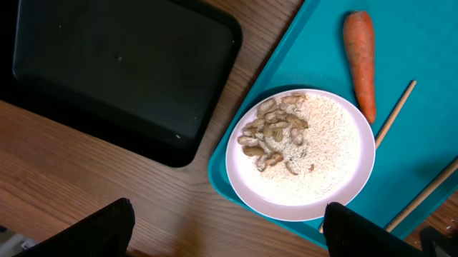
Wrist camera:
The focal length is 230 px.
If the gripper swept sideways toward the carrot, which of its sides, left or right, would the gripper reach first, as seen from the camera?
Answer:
left
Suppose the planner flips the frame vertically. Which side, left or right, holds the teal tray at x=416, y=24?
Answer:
right
